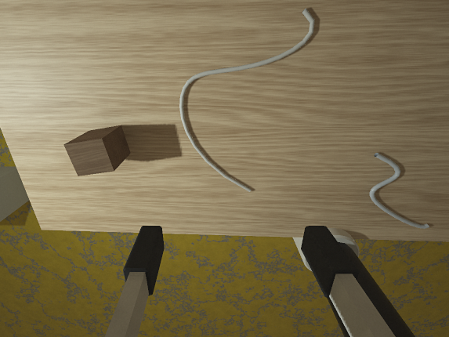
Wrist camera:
**Give the vertical distance between the gripper's pointing direction and the point at (378, 84) in the hand-mounted camera view. Measure in centimeters.**
Up 5.4 cm.

**Sideways move to line up with the block, please. Measure in centimeters.**
Left 14.5 cm.

**Determine the axial distance between the fingertips and the block. Measure in centimeters.**
Approximately 17.1 cm.

**Tell me the gap between the fingertips and the point at (118, 184). Measure in centimeters.**
Approximately 29.8 cm.

**Is the point at (371, 124) positioned less than 50 cm from the arm's fingertips?**
Yes.

